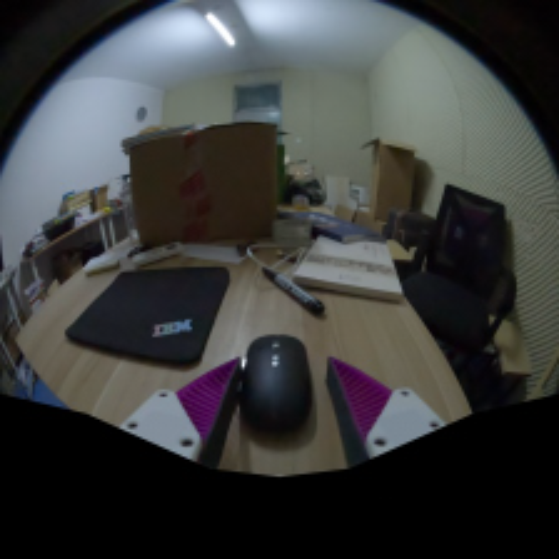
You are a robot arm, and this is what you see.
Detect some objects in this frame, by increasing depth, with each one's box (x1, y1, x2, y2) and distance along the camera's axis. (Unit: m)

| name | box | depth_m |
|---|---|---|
| black computer mouse | [240, 334, 312, 432] | 0.141 |
| black mouse pad | [65, 267, 230, 364] | 0.264 |
| black marker pen | [262, 267, 324, 314] | 0.341 |
| white book | [292, 237, 404, 299] | 0.361 |
| white book | [85, 252, 120, 275] | 0.485 |
| brown cardboard box | [130, 122, 277, 247] | 0.488 |
| blue book | [277, 212, 384, 245] | 0.532 |
| brown cardboard box | [362, 137, 414, 222] | 1.568 |
| brown cardboard box | [354, 207, 387, 235] | 2.241 |

